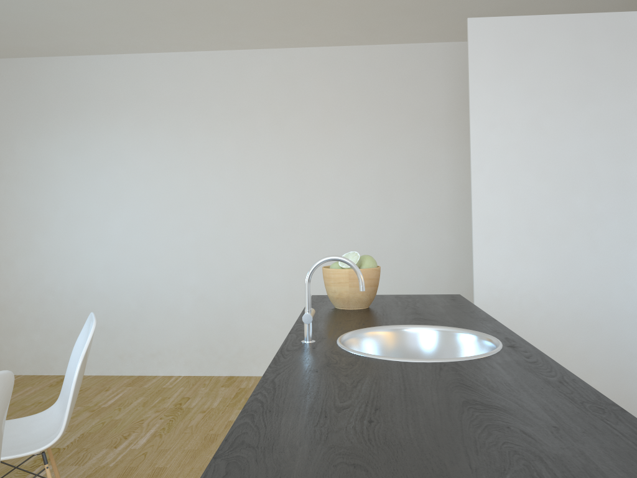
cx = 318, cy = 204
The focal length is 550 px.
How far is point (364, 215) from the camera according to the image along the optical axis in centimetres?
449

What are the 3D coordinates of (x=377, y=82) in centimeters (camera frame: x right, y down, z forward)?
(48, -100, 452)

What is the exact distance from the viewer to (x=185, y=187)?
15.1ft

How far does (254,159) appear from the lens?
15.0 ft

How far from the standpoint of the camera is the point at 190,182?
460cm

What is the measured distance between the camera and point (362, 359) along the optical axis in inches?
47.0

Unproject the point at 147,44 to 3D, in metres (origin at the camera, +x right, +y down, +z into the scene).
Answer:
(-1.38, -1.29, 4.44)

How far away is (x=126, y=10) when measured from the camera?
374cm

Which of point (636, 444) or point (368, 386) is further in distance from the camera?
point (368, 386)

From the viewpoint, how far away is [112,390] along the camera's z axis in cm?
417

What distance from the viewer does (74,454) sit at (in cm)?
301

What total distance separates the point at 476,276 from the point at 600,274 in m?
0.68

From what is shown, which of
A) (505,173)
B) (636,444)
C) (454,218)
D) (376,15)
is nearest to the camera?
(636,444)

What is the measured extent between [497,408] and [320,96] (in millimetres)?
3880

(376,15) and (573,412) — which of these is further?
(376,15)

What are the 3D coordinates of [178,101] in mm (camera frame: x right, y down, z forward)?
(-1180, -861, 4630)

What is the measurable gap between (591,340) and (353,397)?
2.58 meters

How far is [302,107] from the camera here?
14.9ft

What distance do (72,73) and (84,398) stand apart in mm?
2657

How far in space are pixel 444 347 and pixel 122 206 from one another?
3725 mm

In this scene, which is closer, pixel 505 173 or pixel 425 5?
pixel 505 173

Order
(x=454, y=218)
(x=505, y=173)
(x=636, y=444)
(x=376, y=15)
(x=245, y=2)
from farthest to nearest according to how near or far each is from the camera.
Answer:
(x=454, y=218), (x=376, y=15), (x=245, y=2), (x=505, y=173), (x=636, y=444)

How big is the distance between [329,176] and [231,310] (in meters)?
1.37
